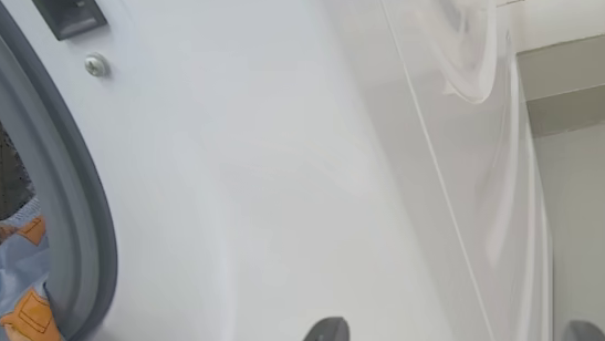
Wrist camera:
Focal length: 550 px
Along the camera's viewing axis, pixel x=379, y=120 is 17.4 cm out.
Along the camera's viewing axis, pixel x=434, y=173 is 21.3 cm out.
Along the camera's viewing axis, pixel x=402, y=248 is 18.8 cm out.
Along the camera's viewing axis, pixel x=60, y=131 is 24.0 cm out.
